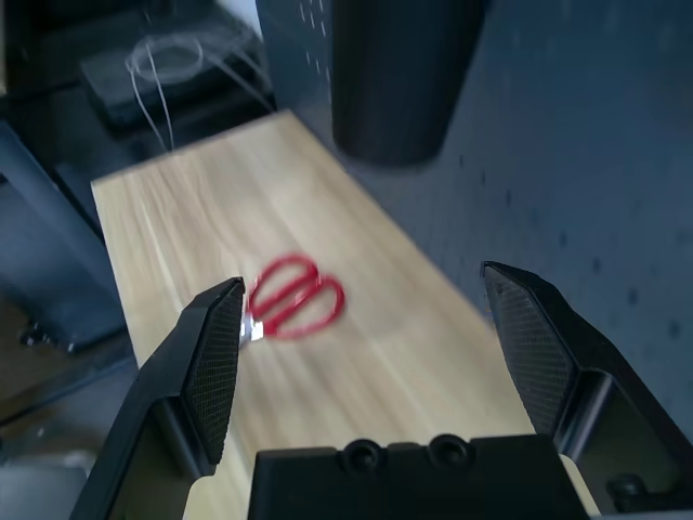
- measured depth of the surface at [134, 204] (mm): 483
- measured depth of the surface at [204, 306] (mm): 105
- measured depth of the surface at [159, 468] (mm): 78
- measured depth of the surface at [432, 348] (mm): 347
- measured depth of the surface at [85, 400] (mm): 1051
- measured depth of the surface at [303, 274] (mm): 399
